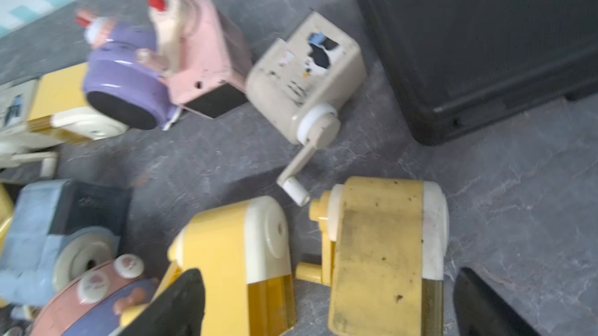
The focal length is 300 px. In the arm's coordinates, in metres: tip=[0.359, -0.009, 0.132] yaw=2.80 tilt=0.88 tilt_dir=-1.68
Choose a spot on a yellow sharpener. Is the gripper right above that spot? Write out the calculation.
Yellow sharpener: pixel (387, 265)
Spot straight below the gripper: (370, 280)
Offset right in the picture ≈ 0.010 m
Offset up in the picture ≈ 0.007 m
Picture right, in the arm's axes = (cos(yaw), sin(yaw)) = (cos(2.80), sin(2.80)) = (-0.942, 0.335)
Picture up, in the arm's axes = (-sin(yaw), cos(yaw)) = (-0.335, -0.942)
Move = offset right × picture right + offset up × picture up = 0.010 × (-0.942, 0.335) + 0.007 × (-0.335, -0.942) = (-0.012, -0.003) m
Target = tip + move = (0.359, -0.009) + (-0.012, -0.003) = (0.347, -0.012) m
Distance to move = √((-0.012)² + (-0.003)²) = 0.012 m
Lined up (within 0.02 m)? 0.012 < 0.02, so yes
